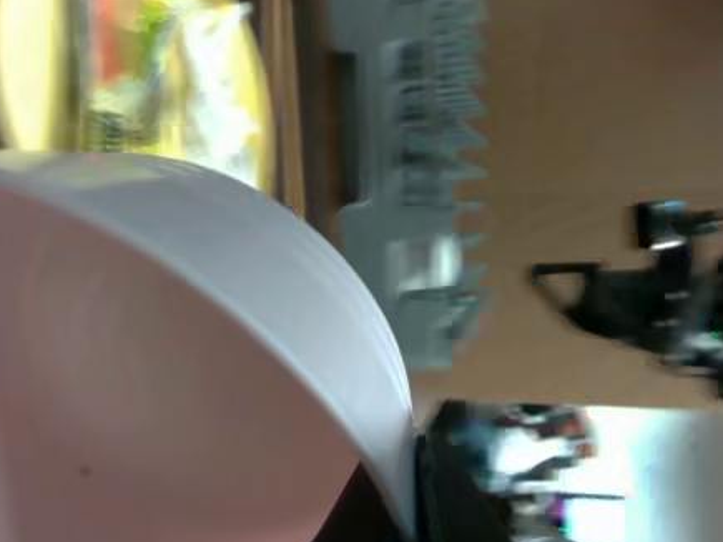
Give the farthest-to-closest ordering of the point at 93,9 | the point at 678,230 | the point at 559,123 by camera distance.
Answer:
1. the point at 559,123
2. the point at 678,230
3. the point at 93,9

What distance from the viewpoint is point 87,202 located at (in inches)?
2.59

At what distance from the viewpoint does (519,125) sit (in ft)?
3.219

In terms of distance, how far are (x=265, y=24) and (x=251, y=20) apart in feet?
0.060

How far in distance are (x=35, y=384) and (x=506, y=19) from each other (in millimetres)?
1024

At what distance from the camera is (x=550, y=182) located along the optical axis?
0.975m

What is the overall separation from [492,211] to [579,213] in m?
0.158

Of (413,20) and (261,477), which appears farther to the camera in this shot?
(413,20)

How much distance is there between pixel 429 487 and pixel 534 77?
101.7 centimetres

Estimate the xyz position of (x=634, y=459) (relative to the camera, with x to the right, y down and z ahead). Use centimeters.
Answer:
(161.6, 111.9, 307.4)

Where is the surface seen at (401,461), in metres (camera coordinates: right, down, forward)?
(0.006, 0.028, 0.078)

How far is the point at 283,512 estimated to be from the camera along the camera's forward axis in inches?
5.49

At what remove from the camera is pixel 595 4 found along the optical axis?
2.993 feet

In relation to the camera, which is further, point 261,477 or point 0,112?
point 0,112

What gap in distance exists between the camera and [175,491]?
0.473 feet

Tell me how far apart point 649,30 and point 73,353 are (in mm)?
1040

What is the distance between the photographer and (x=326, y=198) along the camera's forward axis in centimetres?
51.7

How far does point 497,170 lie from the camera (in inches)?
39.57

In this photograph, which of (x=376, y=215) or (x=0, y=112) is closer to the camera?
(x=0, y=112)

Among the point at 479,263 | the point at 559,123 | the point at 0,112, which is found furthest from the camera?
the point at 479,263

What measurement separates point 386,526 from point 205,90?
0.951ft

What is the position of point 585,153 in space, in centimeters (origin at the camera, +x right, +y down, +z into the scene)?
(40.8, -21.3, 94.9)

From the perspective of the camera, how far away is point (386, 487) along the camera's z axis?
2.80 inches
